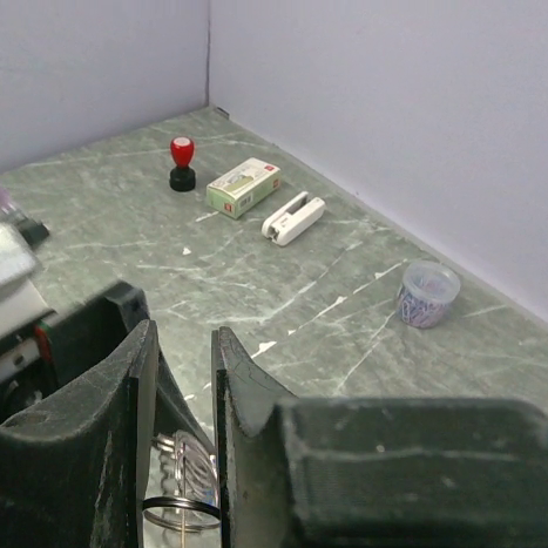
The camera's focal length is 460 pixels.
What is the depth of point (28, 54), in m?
0.680
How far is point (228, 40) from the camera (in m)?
0.819
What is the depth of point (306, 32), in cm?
67.4
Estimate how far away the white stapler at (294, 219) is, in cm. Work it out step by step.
Physical size ≈ 4.3 cm
Endpoints: (283, 206), (303, 229)
Size in pixels = √((303 - 283)² + (229 - 206)²) = 30 px
Depth = focal length · physical size / size in pixels = 460 · 4.3 / 30 = 65.9 cm
